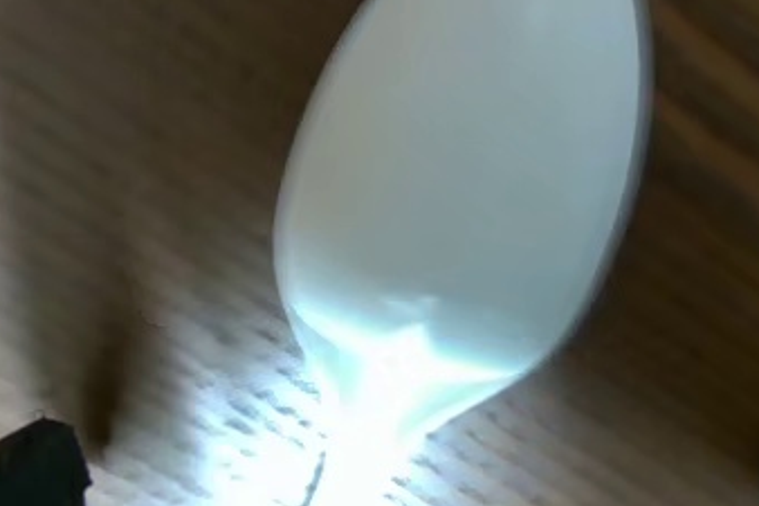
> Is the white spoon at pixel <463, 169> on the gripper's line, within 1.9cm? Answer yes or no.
no
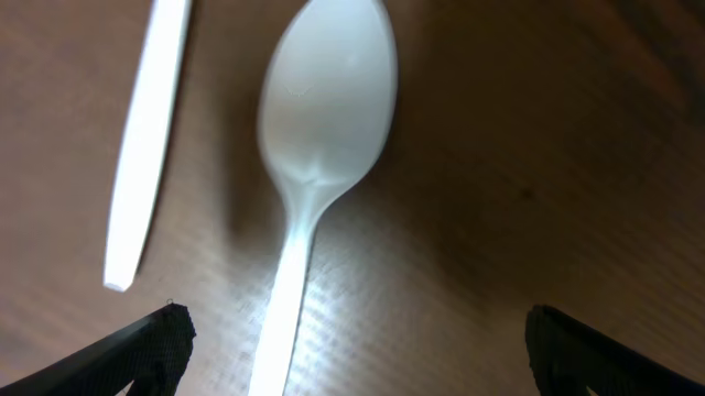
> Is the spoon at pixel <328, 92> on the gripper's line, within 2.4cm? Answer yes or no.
no
